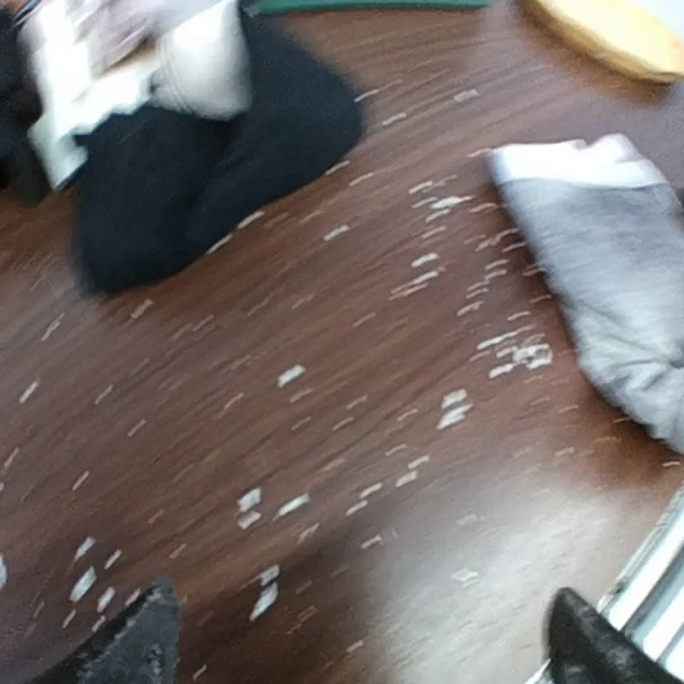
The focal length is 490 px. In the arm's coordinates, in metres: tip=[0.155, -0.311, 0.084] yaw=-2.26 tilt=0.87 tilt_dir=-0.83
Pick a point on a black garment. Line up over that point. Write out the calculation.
Black garment: pixel (169, 179)
Where the gripper would land: (330, 601)
Offset right in the image ≈ -0.074 m
Offset up in the image ≈ 0.156 m
Image right, in the arm's axes = (cos(yaw), sin(yaw)) = (cos(-2.26), sin(-2.26)) = (-0.636, -0.772)
Image up, in the arm's axes = (-sin(yaw), cos(yaw)) = (0.772, -0.636)
Move = offset right × image right + offset up × image up = -0.074 × (-0.636, -0.772) + 0.156 × (0.772, -0.636) = (0.167, -0.042) m
Target = tip + move = (0.155, -0.311) + (0.167, -0.042) = (0.322, -0.353) m
Distance to move = √(0.167² + (-0.042)²) = 0.172 m
Already lined up (within 0.02 m)? 0.172 ≥ 0.02, so no
